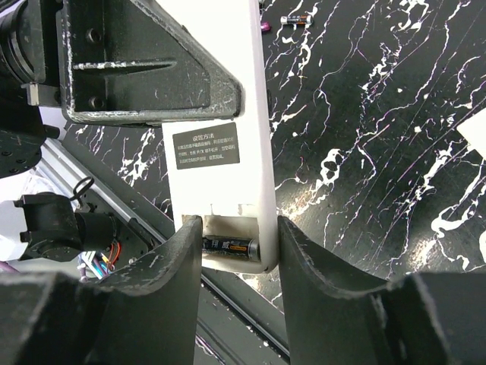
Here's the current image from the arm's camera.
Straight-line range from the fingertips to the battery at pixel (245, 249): 1.0 in.
